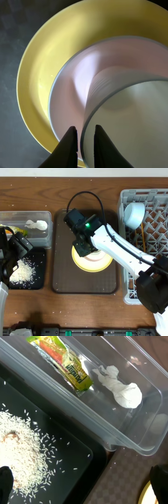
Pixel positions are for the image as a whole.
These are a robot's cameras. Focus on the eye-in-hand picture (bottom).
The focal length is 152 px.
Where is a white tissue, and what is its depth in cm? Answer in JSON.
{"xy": [121, 387], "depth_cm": 28.2}
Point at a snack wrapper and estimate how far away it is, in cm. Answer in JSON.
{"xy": [63, 364], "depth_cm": 27.8}
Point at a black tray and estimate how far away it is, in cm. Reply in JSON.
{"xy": [69, 452], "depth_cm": 28.0}
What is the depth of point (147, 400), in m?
0.296
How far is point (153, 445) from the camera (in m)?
0.213
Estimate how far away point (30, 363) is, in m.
0.178
